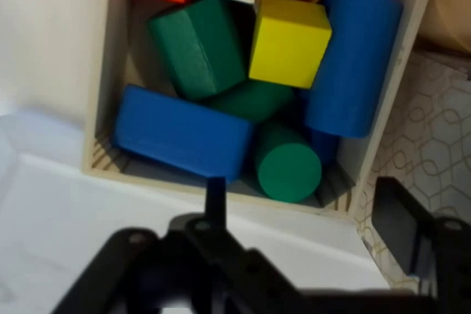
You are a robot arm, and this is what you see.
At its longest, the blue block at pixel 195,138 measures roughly 6 centimeters.
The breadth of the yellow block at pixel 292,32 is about 3 centimeters.
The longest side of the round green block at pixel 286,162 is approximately 4 centimeters.
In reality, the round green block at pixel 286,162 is 3 centimeters wide.
